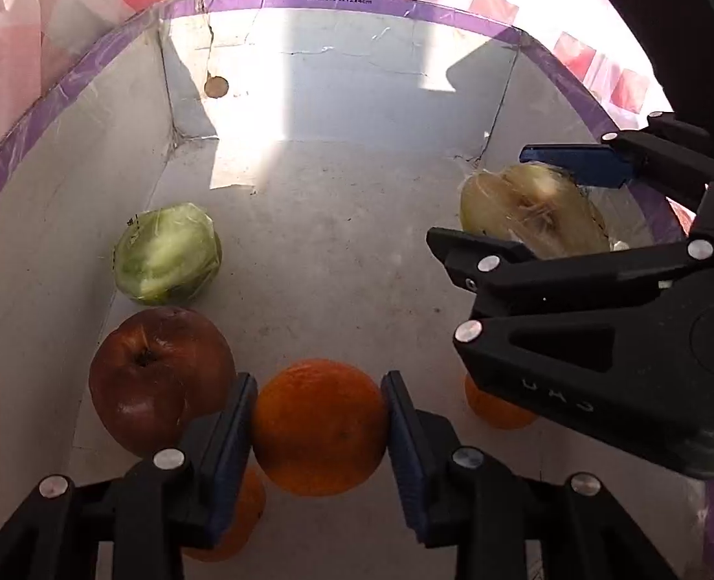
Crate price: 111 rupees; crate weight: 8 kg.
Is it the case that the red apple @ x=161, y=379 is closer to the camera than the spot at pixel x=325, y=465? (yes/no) no
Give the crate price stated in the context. The crate price is 111 rupees.
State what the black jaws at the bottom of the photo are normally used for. They are normally used for gripping and holding objects.
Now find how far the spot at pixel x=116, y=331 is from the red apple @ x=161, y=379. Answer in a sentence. The straight-line distance between the red apple @ x=161, y=379 and the spot at pixel x=116, y=331 is 32 millimetres.
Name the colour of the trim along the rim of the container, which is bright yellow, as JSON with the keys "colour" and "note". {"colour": "purple", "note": "The trim along the rim is purple, not bright yellow."}
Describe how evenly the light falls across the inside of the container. The light is uneven, with bright sunlit patches on the far end and shadow over much of the rest.
